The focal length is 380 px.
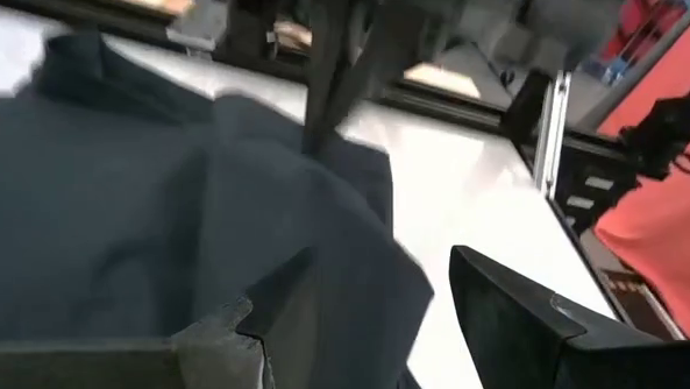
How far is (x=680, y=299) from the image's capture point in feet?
5.757

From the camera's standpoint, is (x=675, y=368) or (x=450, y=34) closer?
(x=675, y=368)

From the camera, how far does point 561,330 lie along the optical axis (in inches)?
2.34

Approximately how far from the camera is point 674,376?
0.039m

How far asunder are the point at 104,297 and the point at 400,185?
0.264 meters

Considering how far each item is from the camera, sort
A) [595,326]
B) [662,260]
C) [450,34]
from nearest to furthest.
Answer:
[595,326] < [450,34] < [662,260]

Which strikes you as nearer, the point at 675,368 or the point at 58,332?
the point at 675,368

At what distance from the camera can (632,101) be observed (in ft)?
7.555

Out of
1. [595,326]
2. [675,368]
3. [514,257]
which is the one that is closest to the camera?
[675,368]

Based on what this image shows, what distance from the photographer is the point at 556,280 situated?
0.341m

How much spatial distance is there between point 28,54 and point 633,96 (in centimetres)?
290.4

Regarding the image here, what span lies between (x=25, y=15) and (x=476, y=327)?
1.711ft

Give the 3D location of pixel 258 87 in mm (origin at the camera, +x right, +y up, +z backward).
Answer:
(-97, 120, -427)

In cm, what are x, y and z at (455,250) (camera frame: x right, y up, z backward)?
(3.1, -1.6, -10.3)

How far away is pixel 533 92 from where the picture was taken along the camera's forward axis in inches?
18.77

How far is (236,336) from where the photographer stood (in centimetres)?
5.9

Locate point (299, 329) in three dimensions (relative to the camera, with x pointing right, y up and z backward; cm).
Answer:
(-0.9, -2.8, -7.8)

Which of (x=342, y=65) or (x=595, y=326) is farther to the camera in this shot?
(x=342, y=65)

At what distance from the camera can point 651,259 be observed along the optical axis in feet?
6.126

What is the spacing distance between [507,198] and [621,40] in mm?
4962

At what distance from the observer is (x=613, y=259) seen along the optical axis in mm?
1948

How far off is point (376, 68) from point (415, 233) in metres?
0.199

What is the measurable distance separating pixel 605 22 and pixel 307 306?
0.154 metres
